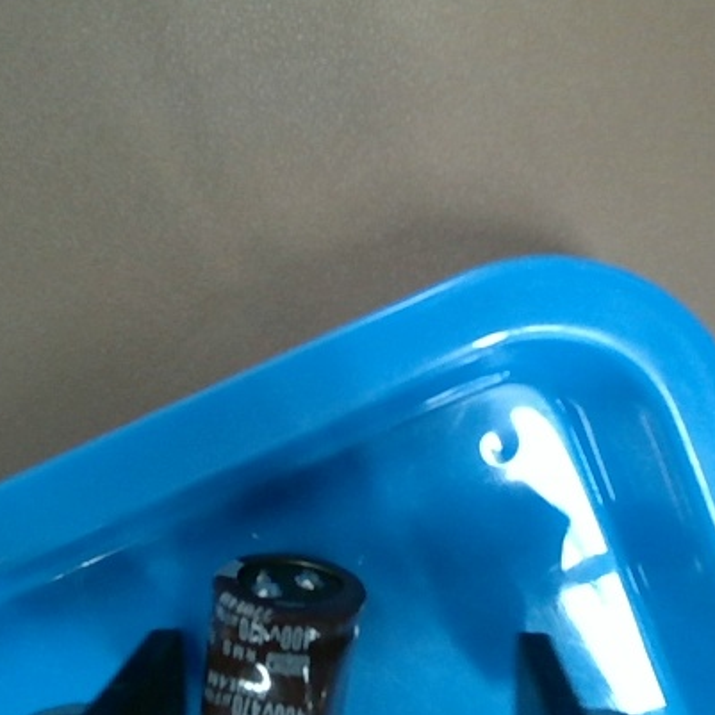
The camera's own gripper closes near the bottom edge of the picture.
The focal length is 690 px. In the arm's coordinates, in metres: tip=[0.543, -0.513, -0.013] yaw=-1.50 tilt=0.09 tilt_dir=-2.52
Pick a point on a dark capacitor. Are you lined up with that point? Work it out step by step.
Dark capacitor: pixel (273, 689)
Where the gripper would land: (349, 680)
Offset right in the picture ≈ -0.013 m
Offset up in the picture ≈ 0.020 m
Picture right, in the arm's axes = (cos(yaw), sin(yaw)) = (cos(-1.50), sin(-1.50)) = (0.071, -0.997)
Picture up, in the arm's axes = (-sin(yaw), cos(yaw)) = (0.997, 0.071)
Move = offset right · picture right + offset up · picture up = -0.013 · (0.071, -0.997) + 0.020 · (0.997, 0.071) = (0.019, 0.014) m
Goal = tip + move = (0.543, -0.513) + (0.019, 0.014) = (0.562, -0.499) m
Length of the move = √(0.019² + 0.014²) = 0.024 m
Lined up (within 0.02 m)? 0.024 ≥ 0.02, so no
